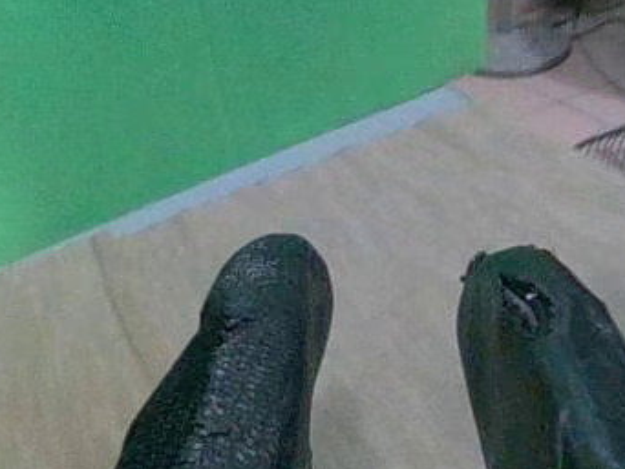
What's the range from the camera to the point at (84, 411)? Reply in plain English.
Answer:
The depth of the point at (84, 411) is 11.6 in.
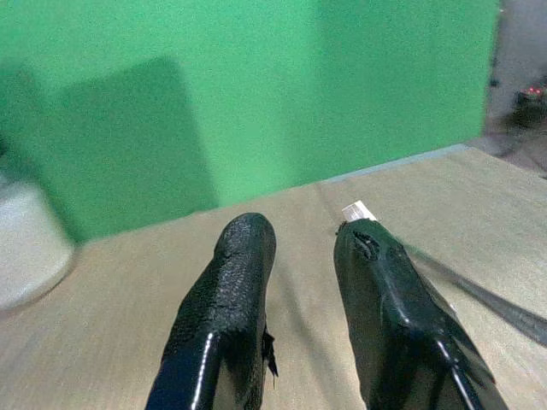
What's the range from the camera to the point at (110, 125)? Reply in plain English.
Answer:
The depth of the point at (110, 125) is 15.5 in.
